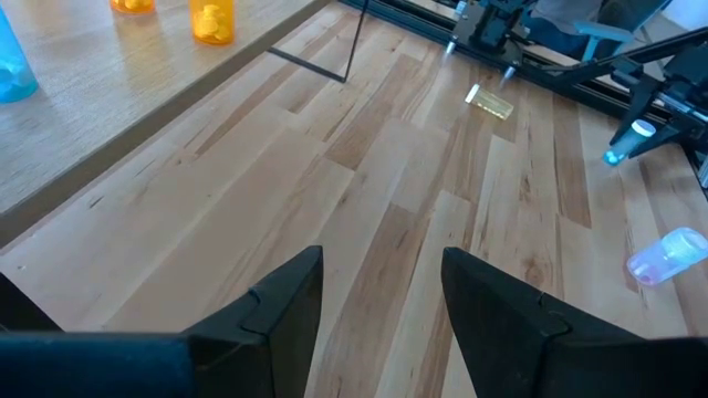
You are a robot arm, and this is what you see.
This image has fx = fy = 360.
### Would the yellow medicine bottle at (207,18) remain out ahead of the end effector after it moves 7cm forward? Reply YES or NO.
YES

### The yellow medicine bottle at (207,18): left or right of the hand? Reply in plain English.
Relative to the end effector, the yellow medicine bottle at (207,18) falls on the left.

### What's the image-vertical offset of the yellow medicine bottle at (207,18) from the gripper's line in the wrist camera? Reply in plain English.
The up/down move of the end effector in its own frame that lines it up with the yellow medicine bottle at (207,18) is 8.3cm up.

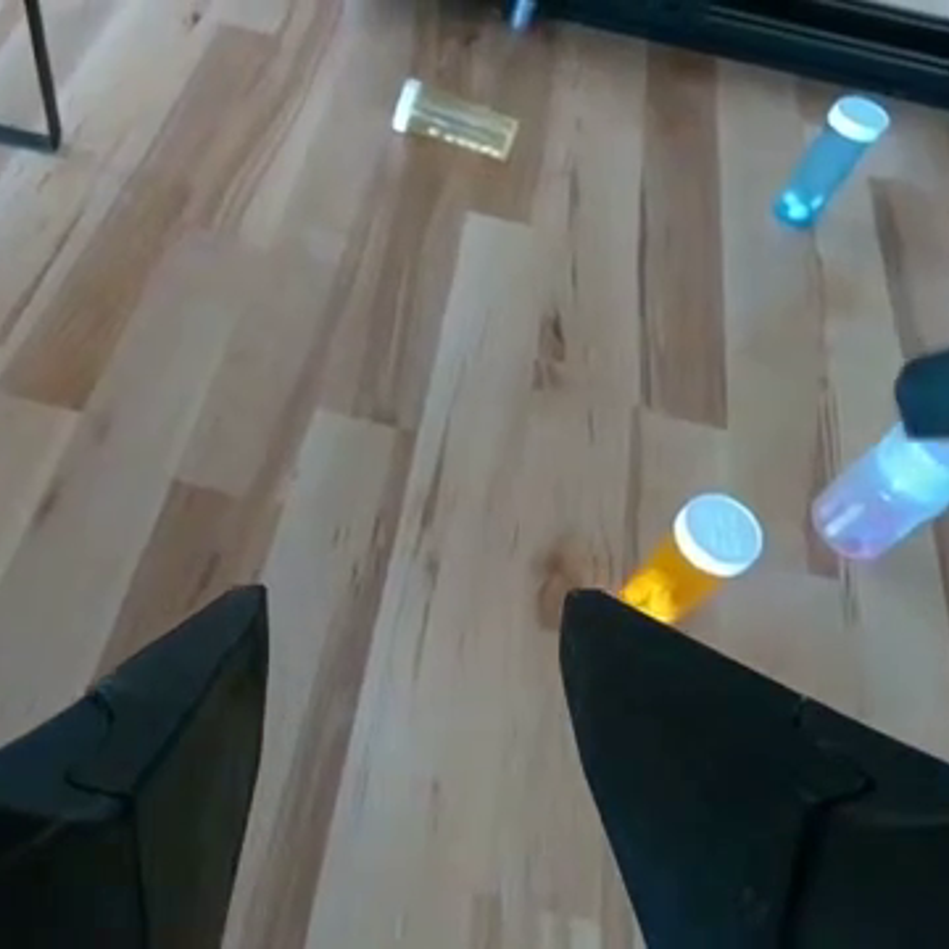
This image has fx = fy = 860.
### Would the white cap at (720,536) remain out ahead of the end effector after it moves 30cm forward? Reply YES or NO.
NO

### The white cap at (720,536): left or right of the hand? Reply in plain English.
Relative to the end effector, the white cap at (720,536) falls on the right.

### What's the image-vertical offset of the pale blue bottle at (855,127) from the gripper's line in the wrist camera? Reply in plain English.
The up/down move of the end effector in its own frame that lines it up with the pale blue bottle at (855,127) is 7.6cm up.

